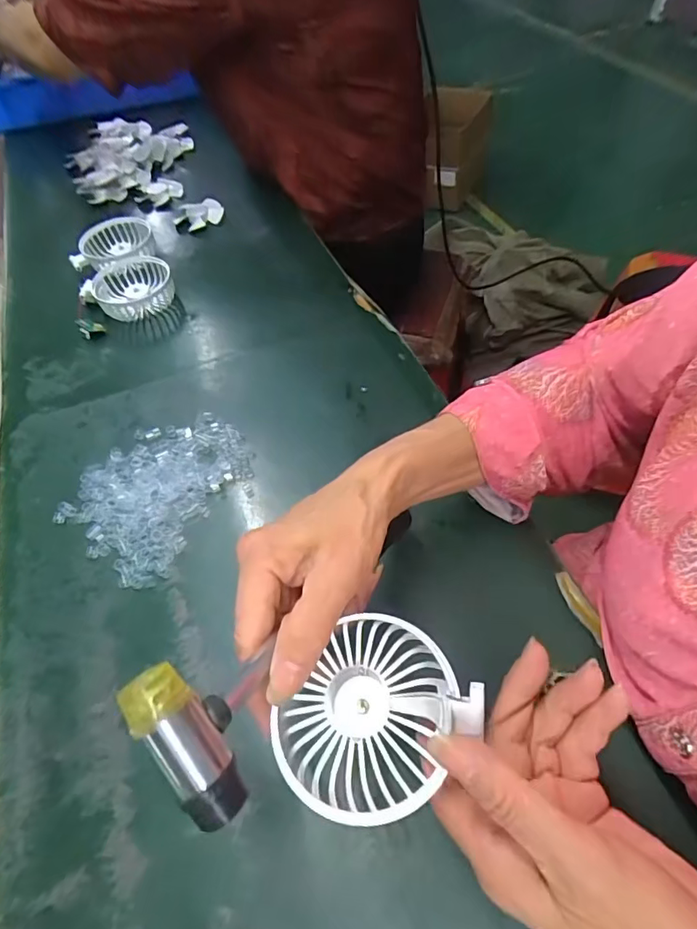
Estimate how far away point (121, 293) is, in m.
0.557
